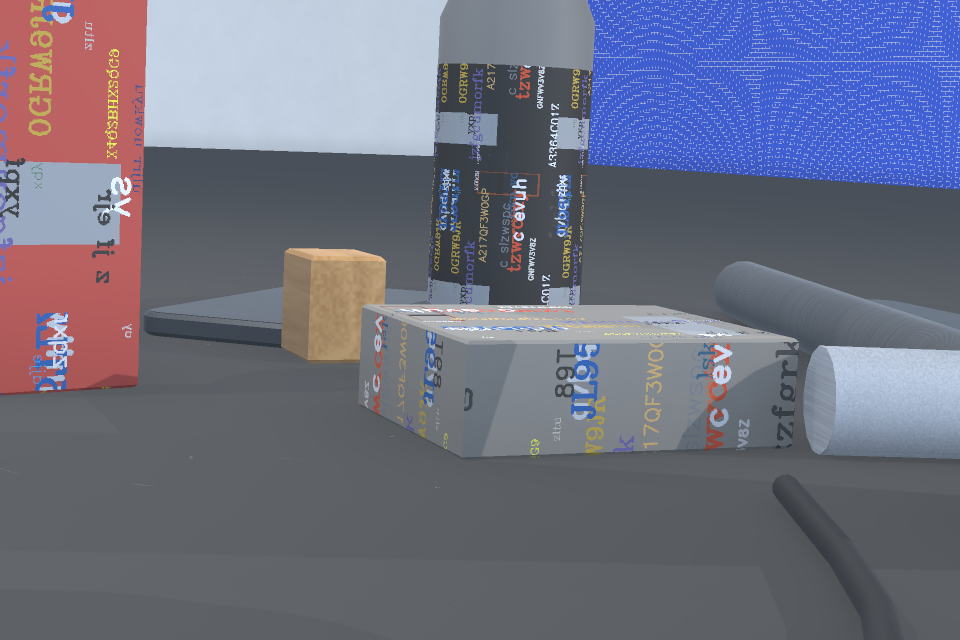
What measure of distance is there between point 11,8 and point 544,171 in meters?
0.192

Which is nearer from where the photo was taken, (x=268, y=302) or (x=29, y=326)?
(x=29, y=326)

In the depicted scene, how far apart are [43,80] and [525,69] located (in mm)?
173

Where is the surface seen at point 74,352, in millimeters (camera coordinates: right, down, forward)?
(-109, 9, 448)

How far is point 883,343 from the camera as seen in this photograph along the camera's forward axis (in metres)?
0.494

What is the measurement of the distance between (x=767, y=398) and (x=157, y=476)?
0.500ft

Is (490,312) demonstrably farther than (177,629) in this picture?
Yes

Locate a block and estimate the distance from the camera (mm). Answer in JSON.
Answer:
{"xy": [328, 302], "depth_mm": 520}

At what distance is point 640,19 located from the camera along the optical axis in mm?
4153

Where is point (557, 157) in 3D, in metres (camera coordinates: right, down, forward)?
(0.026, -0.054, 0.555)

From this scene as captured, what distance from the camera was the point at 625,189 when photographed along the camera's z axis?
2.398m

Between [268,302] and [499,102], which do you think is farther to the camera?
[268,302]

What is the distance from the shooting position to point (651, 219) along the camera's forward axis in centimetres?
155.1

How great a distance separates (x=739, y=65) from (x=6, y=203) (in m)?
3.600

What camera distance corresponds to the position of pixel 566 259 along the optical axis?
0.563 meters

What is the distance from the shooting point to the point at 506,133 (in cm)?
54.9

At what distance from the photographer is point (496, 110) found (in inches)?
21.61

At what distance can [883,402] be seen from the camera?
1.306 feet
